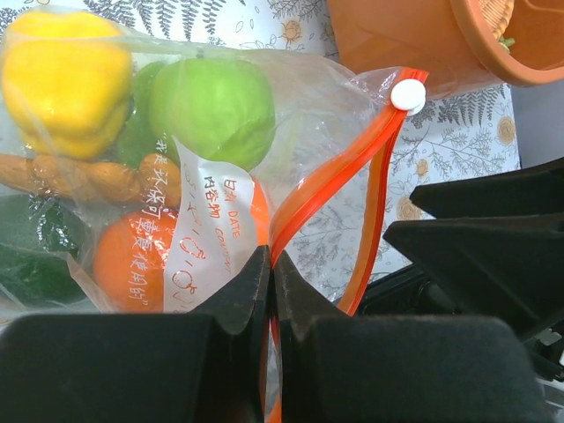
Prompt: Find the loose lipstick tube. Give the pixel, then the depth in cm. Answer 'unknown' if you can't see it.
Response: unknown

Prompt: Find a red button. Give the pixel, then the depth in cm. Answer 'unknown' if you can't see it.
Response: unknown

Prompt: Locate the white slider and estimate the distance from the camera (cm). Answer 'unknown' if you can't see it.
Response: (408,93), 16.3 cm

